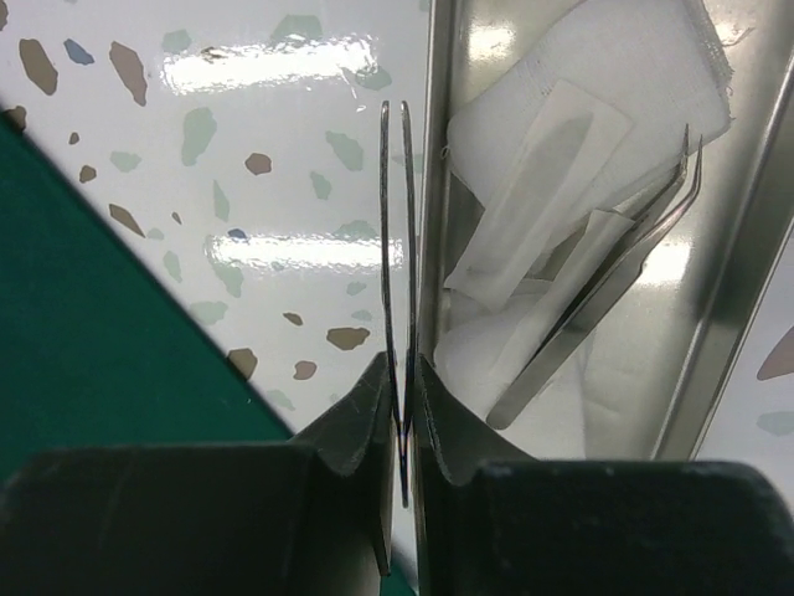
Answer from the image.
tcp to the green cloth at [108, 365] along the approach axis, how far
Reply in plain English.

About 50mm along the axis.

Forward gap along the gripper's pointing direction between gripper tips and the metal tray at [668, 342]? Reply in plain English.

Around 12mm to go.

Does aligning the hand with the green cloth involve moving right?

No

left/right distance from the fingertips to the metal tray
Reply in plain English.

Just about 88mm right.

